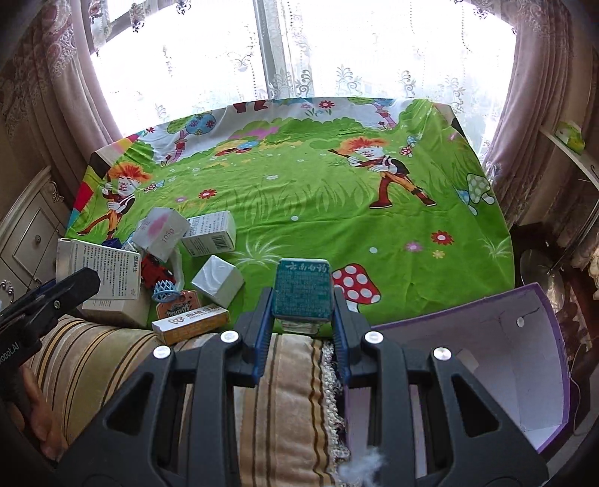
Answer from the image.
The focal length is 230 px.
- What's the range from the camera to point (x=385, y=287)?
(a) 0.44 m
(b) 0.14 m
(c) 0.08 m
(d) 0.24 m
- d
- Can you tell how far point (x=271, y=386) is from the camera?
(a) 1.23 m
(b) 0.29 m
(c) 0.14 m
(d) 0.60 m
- c
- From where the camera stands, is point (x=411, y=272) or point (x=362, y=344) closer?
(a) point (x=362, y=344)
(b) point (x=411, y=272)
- a
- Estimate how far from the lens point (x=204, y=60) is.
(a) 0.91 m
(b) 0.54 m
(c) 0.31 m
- b
